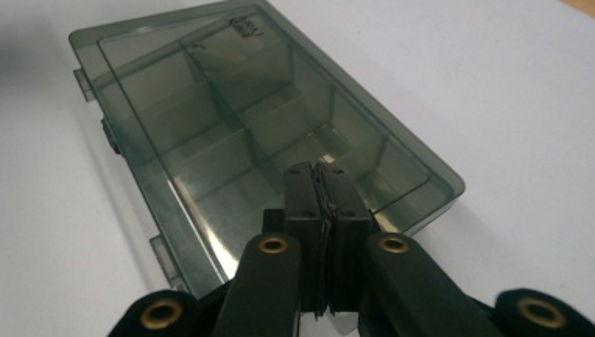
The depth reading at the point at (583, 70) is twenty-six centimetres.
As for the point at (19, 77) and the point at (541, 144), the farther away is the point at (19, 77).
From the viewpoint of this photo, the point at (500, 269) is nineteen centimetres away.
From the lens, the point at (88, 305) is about nineteen centimetres away.
